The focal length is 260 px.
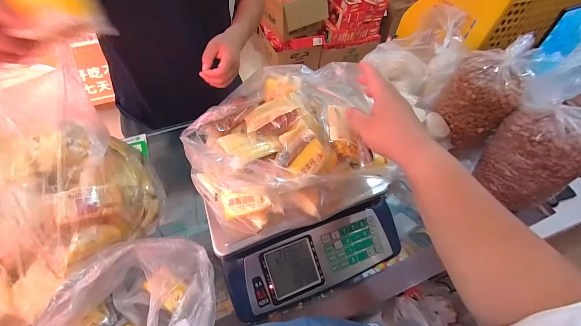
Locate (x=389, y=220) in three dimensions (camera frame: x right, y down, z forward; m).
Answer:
(0.202, 0.117, 0.530)

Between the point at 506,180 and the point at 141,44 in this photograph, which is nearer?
the point at 506,180

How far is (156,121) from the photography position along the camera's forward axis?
734mm

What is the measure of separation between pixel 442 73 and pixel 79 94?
0.806 metres

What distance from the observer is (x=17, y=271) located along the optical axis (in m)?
0.376

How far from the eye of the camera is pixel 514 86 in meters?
0.522

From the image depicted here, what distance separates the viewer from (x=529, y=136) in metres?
0.490

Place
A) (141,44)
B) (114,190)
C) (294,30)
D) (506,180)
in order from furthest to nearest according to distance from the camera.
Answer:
(294,30) > (141,44) > (506,180) > (114,190)

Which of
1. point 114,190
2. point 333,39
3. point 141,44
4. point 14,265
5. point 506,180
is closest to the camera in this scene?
point 14,265

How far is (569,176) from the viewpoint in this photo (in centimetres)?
47.6

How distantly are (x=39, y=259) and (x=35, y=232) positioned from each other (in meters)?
0.042

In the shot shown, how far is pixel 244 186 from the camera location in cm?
37.3

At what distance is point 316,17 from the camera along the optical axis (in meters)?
1.877

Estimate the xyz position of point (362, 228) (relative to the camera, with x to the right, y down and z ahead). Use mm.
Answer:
(141, 129, 512)

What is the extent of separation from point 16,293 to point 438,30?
106.6cm

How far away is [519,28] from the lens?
0.726 metres

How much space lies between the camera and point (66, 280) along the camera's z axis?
1.278ft

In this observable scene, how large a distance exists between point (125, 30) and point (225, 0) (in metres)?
0.285

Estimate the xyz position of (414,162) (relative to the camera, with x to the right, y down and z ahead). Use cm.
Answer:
(14.6, 0.0, 30.6)

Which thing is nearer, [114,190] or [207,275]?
[207,275]

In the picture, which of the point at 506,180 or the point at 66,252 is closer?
the point at 66,252

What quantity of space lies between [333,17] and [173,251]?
205.7cm

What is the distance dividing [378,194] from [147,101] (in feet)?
2.055
